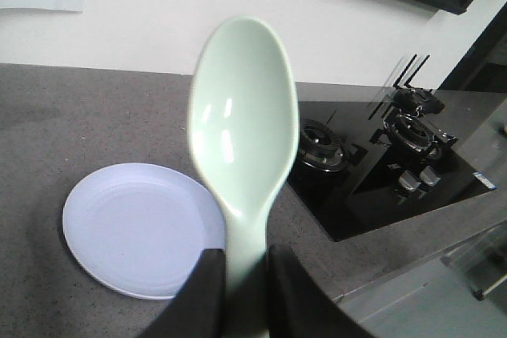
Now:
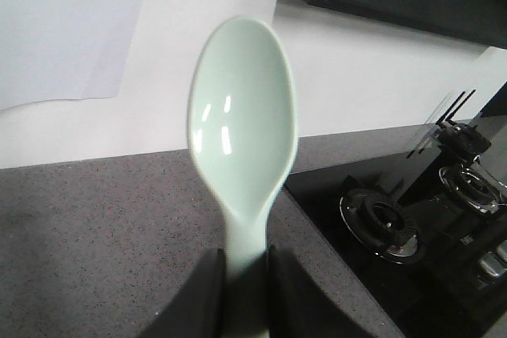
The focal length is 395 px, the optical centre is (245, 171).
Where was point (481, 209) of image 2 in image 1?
[417, 149]
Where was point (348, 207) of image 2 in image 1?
hidden
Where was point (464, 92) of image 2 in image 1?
[417, 55]
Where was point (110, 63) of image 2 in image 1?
out of view
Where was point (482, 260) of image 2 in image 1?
[401, 177]
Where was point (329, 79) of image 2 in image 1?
[276, 23]
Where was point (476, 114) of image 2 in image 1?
[438, 84]
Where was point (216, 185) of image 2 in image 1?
moved
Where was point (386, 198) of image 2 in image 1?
[320, 123]
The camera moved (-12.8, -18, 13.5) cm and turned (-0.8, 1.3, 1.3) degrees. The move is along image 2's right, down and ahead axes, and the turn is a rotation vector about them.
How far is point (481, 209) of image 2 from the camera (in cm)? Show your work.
In image 1: (417, 149)
Lens distortion: small
With the camera's turn undone = (417, 149) rotated by (0.8, -1.3, -1.3) degrees = (406, 140)
Disparity in x = 406 - 481 = -75 px
Pixels from centre = 406 - 245 = 161 px
Depth = (focal length * move right - pixels from centre * move ahead) / disparity = (395 * (-12.8) - 161 * 13.5) / (-75) = (-5056 - 2173.5) / (-75) = -7229.5 / (-75) = 96.4 cm
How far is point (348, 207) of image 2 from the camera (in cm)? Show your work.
In image 1: hidden, so can't triangulate
Estimated depth ~ 74.0 cm
